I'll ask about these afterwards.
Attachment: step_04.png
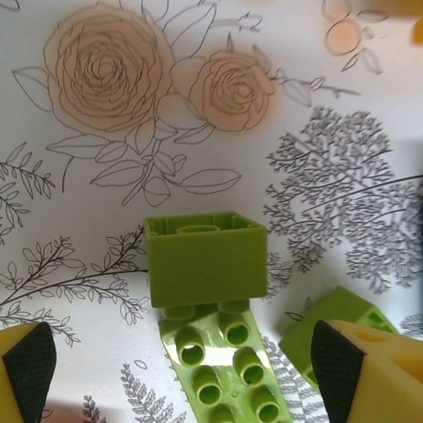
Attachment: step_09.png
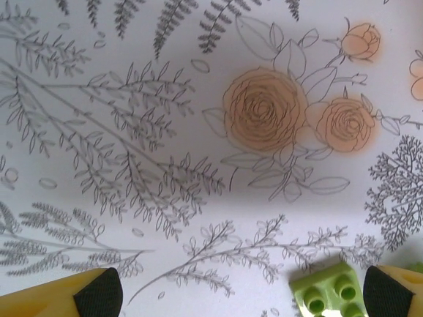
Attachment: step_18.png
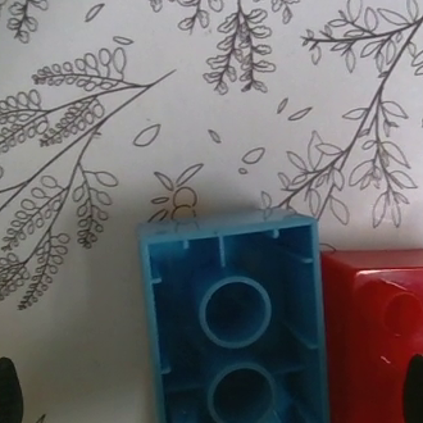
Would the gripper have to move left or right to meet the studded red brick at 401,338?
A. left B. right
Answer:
B
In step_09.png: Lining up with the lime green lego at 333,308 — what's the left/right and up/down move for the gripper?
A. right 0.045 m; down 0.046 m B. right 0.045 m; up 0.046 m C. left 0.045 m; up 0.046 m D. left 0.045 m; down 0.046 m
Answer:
A
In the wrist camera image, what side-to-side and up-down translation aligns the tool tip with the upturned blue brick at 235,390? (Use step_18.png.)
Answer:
right 0.005 m; down 0.004 m
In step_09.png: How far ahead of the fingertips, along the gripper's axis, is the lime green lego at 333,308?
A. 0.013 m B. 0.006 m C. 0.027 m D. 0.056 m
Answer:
C
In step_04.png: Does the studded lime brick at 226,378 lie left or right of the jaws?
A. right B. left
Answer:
A
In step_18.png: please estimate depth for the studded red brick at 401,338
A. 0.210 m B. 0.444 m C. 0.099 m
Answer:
C
